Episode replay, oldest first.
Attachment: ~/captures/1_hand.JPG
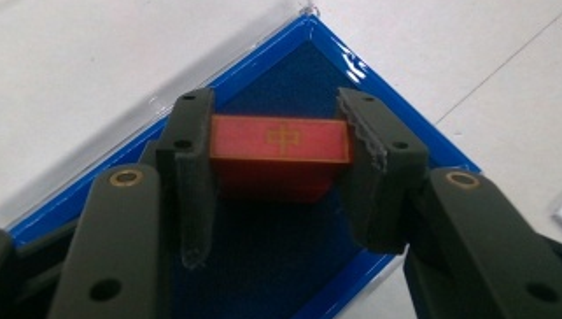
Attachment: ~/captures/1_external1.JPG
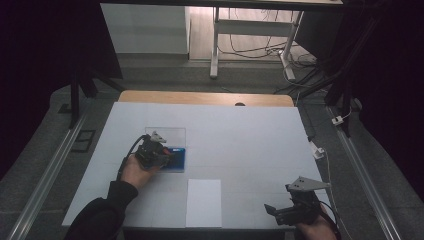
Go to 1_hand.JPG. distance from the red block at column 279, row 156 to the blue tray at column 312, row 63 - 56 millimeters
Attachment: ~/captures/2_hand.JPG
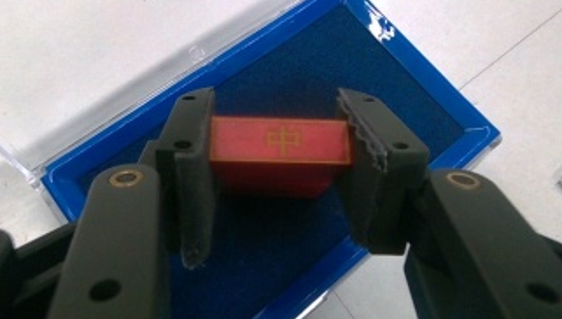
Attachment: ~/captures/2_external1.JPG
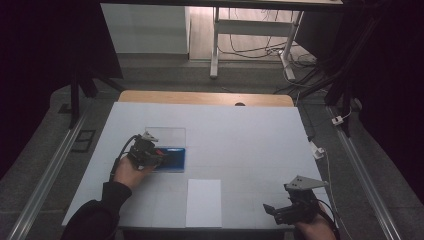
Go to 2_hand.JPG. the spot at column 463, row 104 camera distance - 140 millimeters
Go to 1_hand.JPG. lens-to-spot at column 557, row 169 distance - 149 millimeters
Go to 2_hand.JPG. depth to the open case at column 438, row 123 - 139 millimeters
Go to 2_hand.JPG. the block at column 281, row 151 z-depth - 97 millimeters
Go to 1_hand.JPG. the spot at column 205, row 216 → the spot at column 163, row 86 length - 80 millimeters
